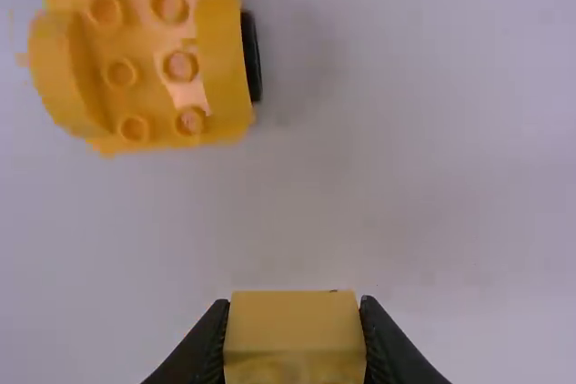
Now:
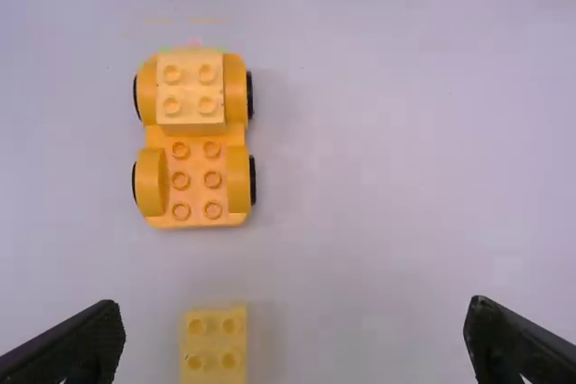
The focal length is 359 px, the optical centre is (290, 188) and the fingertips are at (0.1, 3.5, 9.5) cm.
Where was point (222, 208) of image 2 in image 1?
[204, 117]
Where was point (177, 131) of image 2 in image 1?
out of view
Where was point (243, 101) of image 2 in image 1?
out of view
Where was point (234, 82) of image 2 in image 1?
out of view
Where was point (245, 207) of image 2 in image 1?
[241, 116]
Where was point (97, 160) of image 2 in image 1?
out of view
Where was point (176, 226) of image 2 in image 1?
[136, 148]
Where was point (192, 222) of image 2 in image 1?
[158, 143]
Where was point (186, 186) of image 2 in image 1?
[133, 83]
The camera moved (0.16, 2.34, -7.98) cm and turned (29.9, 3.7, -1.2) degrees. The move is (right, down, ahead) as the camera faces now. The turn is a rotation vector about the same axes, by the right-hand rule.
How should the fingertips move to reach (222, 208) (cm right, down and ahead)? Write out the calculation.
In image 1: (204, 117)
Lens distortion: small
Without the rotation = (204, 117) rotated by (-29.9, -3.7, 1.2) degrees = (175, 308)
Disparity in y = 308 − 208 = 100 px
Pixels from centre = 308 − 188 = 120 px
Depth = (focal length × move down − pixels from centre × move ahead) ÷ disparity = (359 × 2.34 − 120 × (-7.98)) ÷ 100 = (840.06 − (-957.6)) ÷ 100 = 1797.66 ÷ 100 = 18.0 cm
Right of the camera = (x − centre x) × depth ÷ focal length = (222 − 290) × 18.0 ÷ 359 = -3.4 cm
Down from the camera = (y − centre y) × depth ÷ focal length = (208 − 188) × 18.0 ÷ 359 = 1.0 cm
Offset = (right, down, depth) − fingertips = (-3.4, 1.0, 18.0) − (0.1, 3.5, 9.5) = (-3.5, -2.5, 8.5) cm
If I closed now, would that point be between the fingertips? no
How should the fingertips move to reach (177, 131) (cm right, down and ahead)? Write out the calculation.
In image 1: out of view, so can't triangulate
Estimated depth ≈ 17.7 cm
Right of the camera = (x − centre x) × depth ÷ focal length = (177 − 290) × 17.7 ÷ 359 = -5.6 cm
Down from the camera = (y − centre y) × depth ÷ focal length = (131 − 188) × 17.7 ÷ 359 = -2.8 cm
Offset = (right, down, depth) − fingertips = (-5.6, -2.8, 17.7) − (0.1, 3.5, 9.5) = (-5.7, -6.3, 8.2) cm
If I closed now, would that point be between the fingertips? no
